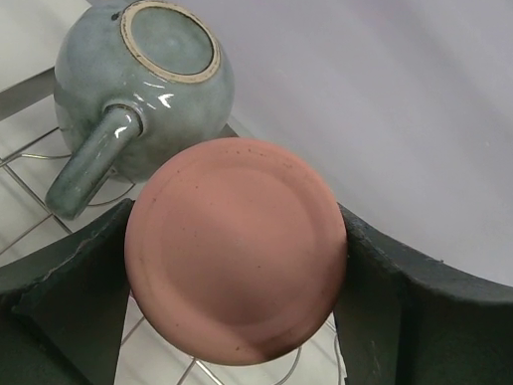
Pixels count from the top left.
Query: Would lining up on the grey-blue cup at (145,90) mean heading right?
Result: no
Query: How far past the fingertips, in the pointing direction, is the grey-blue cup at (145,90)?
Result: 0.050 metres
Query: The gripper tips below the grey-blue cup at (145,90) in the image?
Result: yes
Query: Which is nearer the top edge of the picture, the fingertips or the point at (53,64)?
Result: the point at (53,64)
